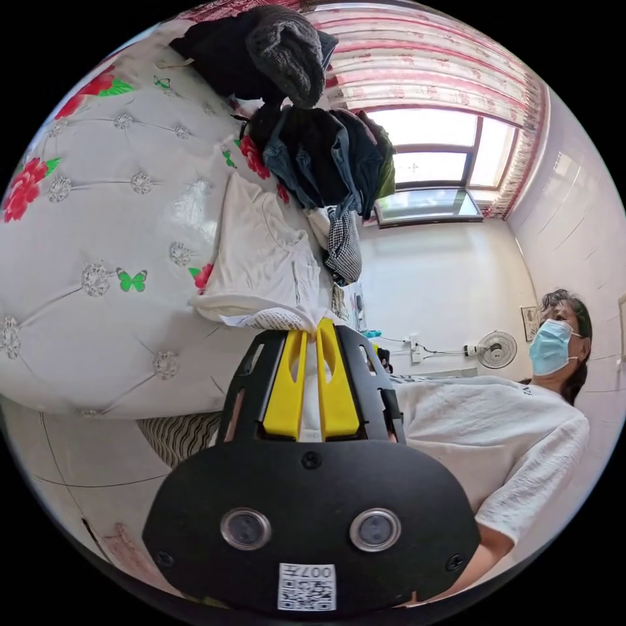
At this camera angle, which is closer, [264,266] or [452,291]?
[264,266]

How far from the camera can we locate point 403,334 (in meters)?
1.859

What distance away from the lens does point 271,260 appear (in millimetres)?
419

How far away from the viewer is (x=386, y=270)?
198.9 centimetres

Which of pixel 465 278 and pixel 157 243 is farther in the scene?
pixel 465 278

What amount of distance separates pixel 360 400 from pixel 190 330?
0.745 feet

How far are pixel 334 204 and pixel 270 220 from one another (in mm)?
271

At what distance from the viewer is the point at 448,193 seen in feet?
5.329

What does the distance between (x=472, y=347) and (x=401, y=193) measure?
1.959m

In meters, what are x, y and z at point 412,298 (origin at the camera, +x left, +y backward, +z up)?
(-1.068, -1.850, 0.235)

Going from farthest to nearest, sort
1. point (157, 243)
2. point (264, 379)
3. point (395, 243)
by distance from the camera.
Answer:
point (395, 243) → point (157, 243) → point (264, 379)

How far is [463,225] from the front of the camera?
162.7 cm

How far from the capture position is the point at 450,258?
5.571 ft

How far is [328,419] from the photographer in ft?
0.210

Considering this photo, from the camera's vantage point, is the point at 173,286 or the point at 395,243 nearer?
the point at 173,286

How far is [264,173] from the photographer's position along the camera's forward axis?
1.337ft

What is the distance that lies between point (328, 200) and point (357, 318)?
4.956 ft

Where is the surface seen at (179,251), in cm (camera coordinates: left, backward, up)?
(17.8, -19.5, 9.0)

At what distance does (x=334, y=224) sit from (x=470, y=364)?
1.997 metres

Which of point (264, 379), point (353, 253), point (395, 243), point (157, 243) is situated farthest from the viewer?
point (395, 243)

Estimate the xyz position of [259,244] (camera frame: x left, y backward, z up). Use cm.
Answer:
(12.2, -37.4, 16.5)

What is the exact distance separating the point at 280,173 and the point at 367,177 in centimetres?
26.3

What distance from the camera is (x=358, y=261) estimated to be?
2.890ft
